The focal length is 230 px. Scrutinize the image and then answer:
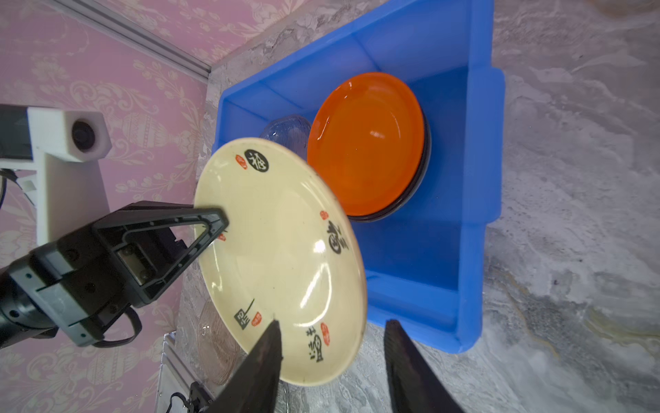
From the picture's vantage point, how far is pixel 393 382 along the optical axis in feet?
0.276

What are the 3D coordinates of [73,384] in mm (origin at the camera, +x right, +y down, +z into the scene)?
(-588, 388, 530)

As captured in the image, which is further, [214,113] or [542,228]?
[214,113]

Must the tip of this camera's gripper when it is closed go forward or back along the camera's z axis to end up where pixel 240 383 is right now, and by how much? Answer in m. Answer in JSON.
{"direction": "back", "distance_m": 0.030}

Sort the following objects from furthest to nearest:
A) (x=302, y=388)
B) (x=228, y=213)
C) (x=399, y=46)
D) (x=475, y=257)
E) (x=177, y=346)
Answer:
1. (x=177, y=346)
2. (x=302, y=388)
3. (x=399, y=46)
4. (x=228, y=213)
5. (x=475, y=257)

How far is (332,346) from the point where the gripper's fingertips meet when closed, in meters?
0.054

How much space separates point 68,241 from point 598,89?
39.1 centimetres

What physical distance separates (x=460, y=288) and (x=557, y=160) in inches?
5.74

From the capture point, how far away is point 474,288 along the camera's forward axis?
0.454 ft

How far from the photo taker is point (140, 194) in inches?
23.89

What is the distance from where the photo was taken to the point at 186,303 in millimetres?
595

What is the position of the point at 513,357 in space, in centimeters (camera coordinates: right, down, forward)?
(15.7, 12.3, 19.8)

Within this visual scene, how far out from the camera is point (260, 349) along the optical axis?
7.9cm

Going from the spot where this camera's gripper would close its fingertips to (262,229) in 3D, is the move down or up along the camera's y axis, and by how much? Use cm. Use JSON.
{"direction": "up", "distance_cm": 3.2}

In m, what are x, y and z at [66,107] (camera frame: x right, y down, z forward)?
(-0.569, -0.191, 0.498)

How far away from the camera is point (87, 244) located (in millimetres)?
152

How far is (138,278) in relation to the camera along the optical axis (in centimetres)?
16.9

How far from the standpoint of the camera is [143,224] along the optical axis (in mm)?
168

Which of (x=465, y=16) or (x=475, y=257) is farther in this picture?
(x=465, y=16)

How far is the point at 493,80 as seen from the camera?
0.143 metres

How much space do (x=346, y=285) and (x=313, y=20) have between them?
43.6cm

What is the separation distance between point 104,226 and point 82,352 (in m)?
0.649

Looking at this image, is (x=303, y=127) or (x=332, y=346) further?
(x=303, y=127)

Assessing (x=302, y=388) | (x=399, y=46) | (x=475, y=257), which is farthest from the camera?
(x=302, y=388)

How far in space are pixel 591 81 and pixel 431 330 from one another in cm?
22.3

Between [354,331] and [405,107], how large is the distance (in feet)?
0.662

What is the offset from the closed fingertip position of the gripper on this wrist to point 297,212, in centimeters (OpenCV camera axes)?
(-2.2, -4.5, 5.4)
